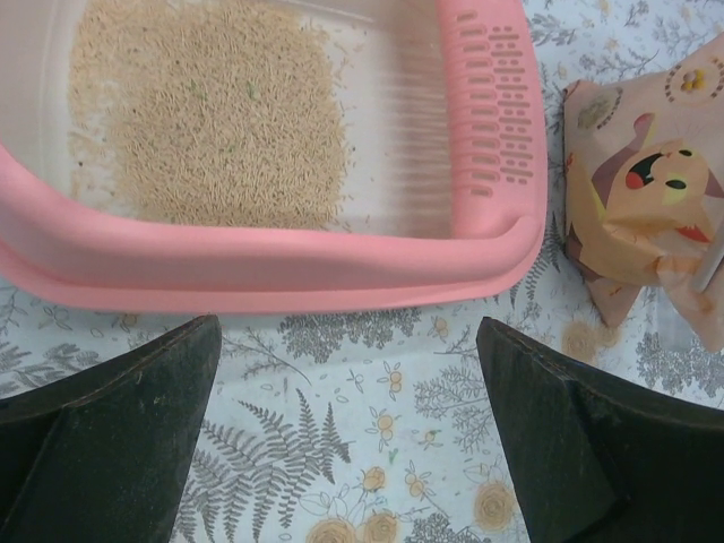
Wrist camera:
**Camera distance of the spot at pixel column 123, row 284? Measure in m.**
0.222

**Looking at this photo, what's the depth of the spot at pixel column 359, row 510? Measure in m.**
0.341

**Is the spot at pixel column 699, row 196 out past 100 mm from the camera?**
yes

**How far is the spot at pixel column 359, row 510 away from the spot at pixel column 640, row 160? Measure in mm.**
359

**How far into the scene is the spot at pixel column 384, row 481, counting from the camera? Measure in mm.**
350

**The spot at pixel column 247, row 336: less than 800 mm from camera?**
yes

